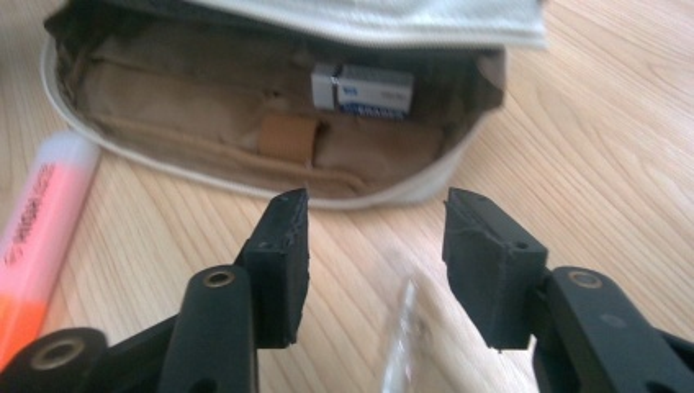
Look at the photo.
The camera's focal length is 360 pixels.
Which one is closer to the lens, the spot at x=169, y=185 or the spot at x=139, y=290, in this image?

the spot at x=139, y=290

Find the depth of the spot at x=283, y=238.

3.0 in

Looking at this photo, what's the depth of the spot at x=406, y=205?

5.9 in

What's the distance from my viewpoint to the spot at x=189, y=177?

6.6 in

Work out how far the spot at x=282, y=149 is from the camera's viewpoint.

5.9 in

